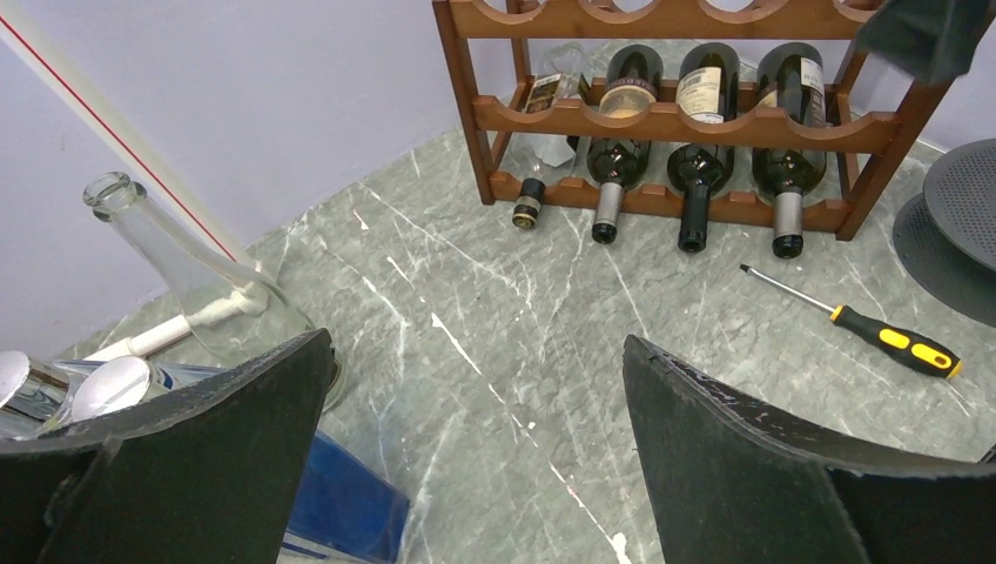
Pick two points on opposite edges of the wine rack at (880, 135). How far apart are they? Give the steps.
Real size: about 43.0 cm
Edge pixels: (461, 120), (927, 120)
Size in the image = 927 - 461 = 466 px
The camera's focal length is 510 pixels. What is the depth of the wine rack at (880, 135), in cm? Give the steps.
Depth = focal length * real size / size in the image = 510 * 43.0 / 466 = 47.1 cm
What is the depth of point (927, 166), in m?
0.59
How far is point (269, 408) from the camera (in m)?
0.11
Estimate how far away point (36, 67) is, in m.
0.37
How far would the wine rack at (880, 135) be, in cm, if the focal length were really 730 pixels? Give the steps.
Depth = focal length * real size / size in the image = 730 * 43.0 / 466 = 67.4 cm
